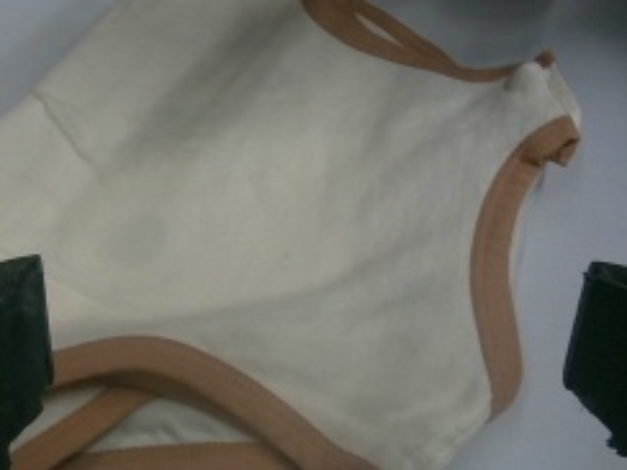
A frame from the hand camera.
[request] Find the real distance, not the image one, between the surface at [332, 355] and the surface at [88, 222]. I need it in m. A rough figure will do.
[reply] roughly 0.11 meters
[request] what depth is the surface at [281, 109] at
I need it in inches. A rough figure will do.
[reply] Close to 10 inches.
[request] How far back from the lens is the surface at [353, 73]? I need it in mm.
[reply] 280 millimeters.
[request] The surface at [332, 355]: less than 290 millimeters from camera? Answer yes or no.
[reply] Yes
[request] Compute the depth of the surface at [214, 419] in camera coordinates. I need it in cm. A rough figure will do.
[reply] 17 centimeters, roughly.
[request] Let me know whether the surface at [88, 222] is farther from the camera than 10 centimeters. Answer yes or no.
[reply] Yes
